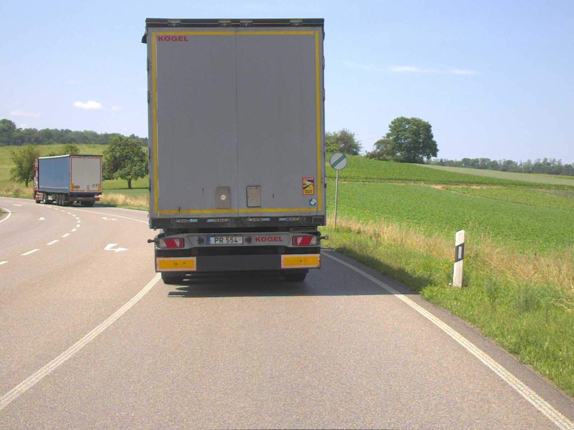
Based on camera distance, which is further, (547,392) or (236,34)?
(236,34)

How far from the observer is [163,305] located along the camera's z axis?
54.7 ft

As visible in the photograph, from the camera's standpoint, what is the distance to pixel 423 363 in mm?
11057

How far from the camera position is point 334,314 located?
15.3m

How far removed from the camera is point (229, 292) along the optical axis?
1851cm

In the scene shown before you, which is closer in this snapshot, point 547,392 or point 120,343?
point 547,392

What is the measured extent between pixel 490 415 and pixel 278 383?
80.1 inches

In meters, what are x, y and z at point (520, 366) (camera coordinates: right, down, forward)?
(2.06, 1.33, 10.82)

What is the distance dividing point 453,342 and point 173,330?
3.19 metres

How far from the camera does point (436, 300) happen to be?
16963 millimetres

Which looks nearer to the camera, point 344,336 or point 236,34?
point 344,336

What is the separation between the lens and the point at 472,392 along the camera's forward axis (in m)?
9.51

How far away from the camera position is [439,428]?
8111 mm

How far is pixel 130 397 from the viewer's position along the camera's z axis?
9249 mm

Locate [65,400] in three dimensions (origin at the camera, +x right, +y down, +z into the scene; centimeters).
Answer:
(-162, 135, 902)

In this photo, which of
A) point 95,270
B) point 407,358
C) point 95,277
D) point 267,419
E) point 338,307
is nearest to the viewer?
point 267,419

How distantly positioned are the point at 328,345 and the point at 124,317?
12.0 ft

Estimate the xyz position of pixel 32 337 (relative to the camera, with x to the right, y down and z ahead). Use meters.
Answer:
(-2.68, 1.28, 13.01)

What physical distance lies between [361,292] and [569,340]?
609 centimetres

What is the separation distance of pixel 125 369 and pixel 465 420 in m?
3.44

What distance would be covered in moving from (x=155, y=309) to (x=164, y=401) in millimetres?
7154

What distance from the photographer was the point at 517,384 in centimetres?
990

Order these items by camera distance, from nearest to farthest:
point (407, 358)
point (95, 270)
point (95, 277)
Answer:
point (407, 358) < point (95, 277) < point (95, 270)
